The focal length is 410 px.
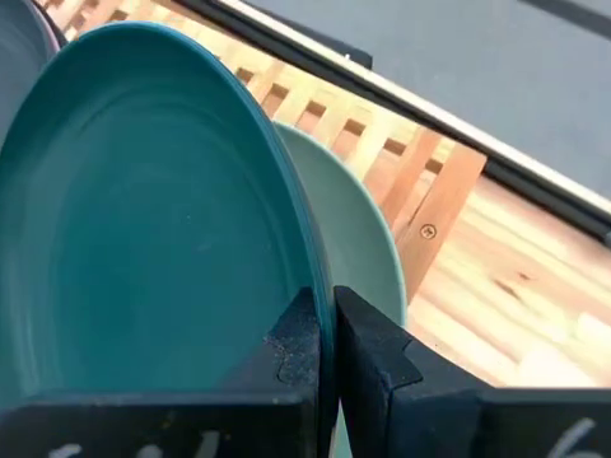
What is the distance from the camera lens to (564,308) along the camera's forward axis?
0.374 m

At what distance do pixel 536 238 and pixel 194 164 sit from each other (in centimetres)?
35.2

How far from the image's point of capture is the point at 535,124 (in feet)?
4.287

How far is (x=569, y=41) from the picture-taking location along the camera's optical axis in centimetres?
136.5

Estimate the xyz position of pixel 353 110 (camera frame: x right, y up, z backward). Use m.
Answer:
(0.029, 0.073, -0.256)

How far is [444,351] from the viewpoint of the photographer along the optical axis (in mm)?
375

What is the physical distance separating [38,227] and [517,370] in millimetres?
378

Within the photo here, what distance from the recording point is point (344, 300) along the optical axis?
0.315 ft

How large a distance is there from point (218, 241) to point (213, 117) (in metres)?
0.042

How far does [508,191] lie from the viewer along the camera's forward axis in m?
0.401

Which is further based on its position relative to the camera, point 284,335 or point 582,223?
point 582,223

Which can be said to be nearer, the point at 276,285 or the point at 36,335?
the point at 276,285

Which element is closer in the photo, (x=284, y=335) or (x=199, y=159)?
(x=284, y=335)

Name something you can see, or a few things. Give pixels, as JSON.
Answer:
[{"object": "mint green plate", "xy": [381, 260]}]

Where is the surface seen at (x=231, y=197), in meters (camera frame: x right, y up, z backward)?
(-0.025, 0.011, -0.140)

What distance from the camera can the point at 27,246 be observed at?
184 millimetres

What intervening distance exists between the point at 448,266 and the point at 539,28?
53.81 inches

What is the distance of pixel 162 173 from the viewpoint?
15.3 centimetres
